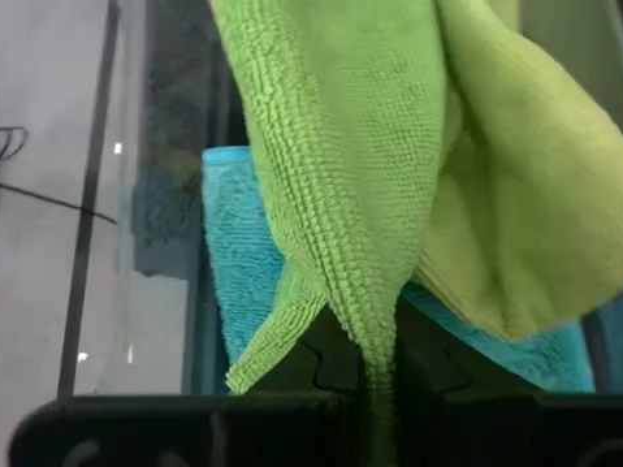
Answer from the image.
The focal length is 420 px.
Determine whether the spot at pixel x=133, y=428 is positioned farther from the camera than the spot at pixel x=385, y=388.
no

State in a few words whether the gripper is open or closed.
Closed on something

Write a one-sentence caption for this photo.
Green, yellow-green and blue cloths are seen up close, with a pale tiled surface off to the left.

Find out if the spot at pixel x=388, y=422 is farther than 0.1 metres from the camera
no

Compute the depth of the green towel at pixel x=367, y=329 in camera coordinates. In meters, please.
Approximately 0.082 metres.

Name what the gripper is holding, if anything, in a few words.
A green cloth

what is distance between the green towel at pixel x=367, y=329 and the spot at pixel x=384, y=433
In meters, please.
Around 0.022 metres, point to point.

